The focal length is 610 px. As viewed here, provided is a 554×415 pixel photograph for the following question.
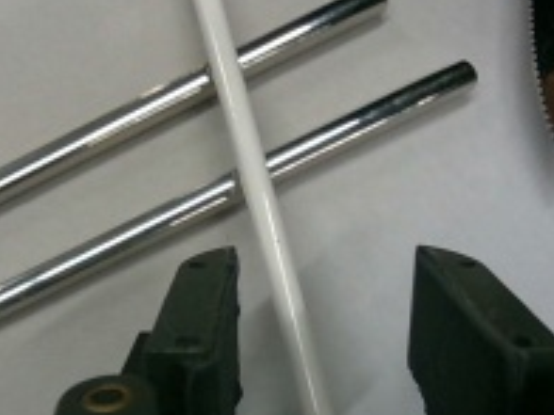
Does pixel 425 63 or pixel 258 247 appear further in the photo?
pixel 425 63

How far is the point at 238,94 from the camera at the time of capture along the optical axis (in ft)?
0.46

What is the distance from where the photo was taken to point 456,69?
14.8 cm

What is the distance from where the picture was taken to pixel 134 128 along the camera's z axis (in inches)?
5.40

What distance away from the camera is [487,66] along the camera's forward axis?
6.28 inches

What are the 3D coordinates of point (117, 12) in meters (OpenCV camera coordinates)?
(-0.039, -0.047, 0.152)

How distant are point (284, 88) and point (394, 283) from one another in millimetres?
53

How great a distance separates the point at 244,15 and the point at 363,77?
3.4cm

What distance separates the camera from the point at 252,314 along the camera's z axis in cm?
12.2

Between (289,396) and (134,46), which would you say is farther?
(134,46)

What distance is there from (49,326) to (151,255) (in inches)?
0.94

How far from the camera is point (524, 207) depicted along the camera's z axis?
142mm

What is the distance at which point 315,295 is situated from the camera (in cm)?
12.6

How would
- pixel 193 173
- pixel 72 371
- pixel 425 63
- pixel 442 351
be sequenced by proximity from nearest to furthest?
pixel 442 351, pixel 72 371, pixel 193 173, pixel 425 63

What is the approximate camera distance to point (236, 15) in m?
0.16

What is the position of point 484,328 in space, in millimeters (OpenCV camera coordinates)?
(25, 15, 74)

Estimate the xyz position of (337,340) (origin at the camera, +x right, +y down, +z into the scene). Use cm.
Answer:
(1.2, 2.7, 12.2)

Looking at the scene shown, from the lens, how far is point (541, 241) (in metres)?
0.14

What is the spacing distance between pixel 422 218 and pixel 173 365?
0.271 feet

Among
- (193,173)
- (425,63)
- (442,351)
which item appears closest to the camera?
(442,351)

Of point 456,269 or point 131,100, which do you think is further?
point 131,100

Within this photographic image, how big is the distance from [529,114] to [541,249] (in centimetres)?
3.7

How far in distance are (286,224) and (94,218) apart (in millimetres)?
40
